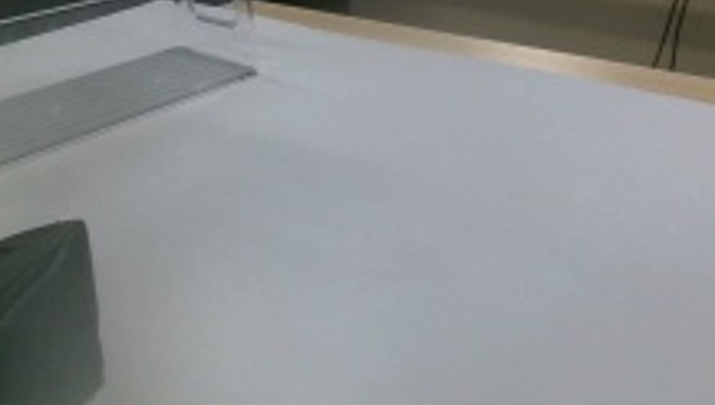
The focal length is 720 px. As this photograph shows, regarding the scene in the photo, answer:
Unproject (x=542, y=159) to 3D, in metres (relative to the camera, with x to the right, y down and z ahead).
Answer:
(0.091, -0.021, 0.352)

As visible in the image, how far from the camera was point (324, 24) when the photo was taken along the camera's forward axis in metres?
0.616

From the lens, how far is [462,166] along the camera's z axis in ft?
1.154

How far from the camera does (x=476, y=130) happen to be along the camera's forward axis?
388mm

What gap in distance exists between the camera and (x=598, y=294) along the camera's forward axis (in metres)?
0.255

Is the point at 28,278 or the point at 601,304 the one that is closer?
the point at 28,278

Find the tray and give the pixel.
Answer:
(90,1)

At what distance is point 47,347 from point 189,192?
268 mm

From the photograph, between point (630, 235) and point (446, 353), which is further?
point (630, 235)

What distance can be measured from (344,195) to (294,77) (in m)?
0.169

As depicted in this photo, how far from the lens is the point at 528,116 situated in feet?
1.311

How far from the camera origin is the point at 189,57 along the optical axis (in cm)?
44.1

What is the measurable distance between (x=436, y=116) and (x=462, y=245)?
0.134 meters

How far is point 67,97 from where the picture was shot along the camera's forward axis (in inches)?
15.36

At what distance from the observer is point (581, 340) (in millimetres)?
235

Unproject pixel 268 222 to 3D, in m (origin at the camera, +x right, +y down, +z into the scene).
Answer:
(-0.038, 0.009, 0.313)

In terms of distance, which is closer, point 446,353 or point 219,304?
point 446,353

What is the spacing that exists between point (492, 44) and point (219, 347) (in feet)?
1.343
